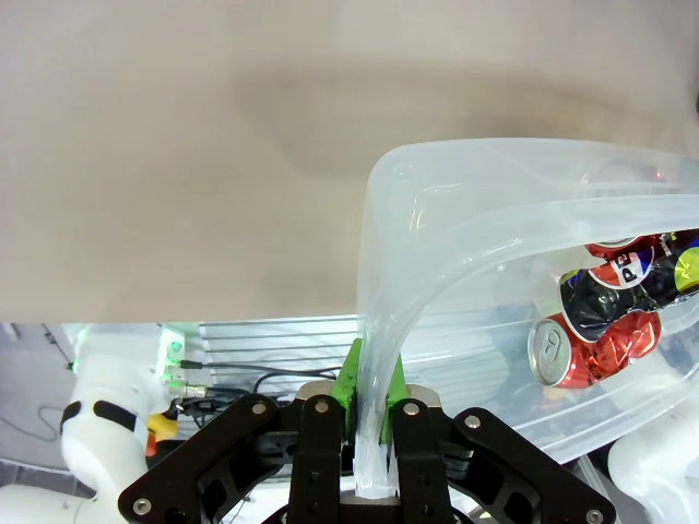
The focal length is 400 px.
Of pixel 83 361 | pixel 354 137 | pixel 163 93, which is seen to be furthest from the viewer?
pixel 83 361

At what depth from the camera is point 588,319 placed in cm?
21.5

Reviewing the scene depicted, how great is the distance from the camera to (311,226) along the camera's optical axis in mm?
344

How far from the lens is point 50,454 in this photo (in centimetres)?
186.9

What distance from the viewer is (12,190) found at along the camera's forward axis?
260 mm

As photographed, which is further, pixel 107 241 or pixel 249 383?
pixel 249 383

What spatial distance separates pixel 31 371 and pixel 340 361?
180.0 cm

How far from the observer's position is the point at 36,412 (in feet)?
5.366

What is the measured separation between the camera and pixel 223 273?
0.357 m

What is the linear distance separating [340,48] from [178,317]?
295 mm

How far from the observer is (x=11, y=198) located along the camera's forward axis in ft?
0.863

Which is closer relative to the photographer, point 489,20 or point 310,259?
point 489,20

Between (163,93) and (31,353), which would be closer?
(163,93)

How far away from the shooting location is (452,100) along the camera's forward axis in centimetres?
29.4

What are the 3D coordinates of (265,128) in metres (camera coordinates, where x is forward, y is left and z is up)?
(0.284, 0.064, 0.106)

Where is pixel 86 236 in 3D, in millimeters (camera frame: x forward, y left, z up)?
(305, 239, 29)

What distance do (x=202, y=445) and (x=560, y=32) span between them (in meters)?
0.374

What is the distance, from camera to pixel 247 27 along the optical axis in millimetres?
236

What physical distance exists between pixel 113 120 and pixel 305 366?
513mm

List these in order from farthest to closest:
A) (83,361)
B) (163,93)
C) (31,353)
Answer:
(31,353) > (83,361) > (163,93)

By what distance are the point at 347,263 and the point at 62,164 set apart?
27.6 cm

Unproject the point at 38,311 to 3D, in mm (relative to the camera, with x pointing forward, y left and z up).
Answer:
(341, 344, -49)

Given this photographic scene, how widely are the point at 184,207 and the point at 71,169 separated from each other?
0.108m
